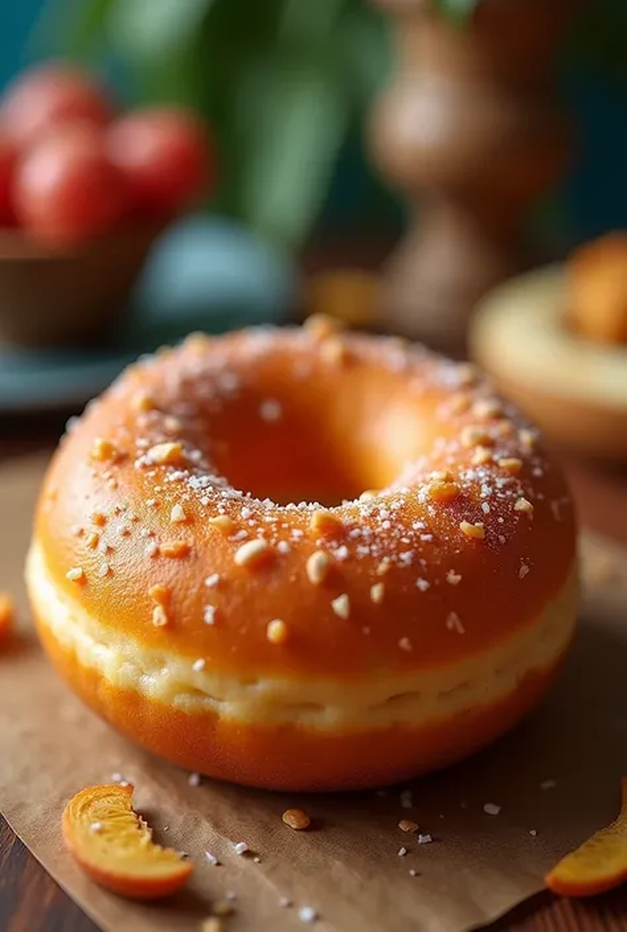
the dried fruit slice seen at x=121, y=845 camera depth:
30.0 centimetres
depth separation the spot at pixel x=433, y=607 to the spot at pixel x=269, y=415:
6.6 centimetres
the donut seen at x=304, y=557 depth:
30.8 centimetres
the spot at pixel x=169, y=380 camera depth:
36.6 centimetres
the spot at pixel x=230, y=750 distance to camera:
30.8 centimetres
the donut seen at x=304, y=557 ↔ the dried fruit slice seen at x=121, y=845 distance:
5.6 centimetres
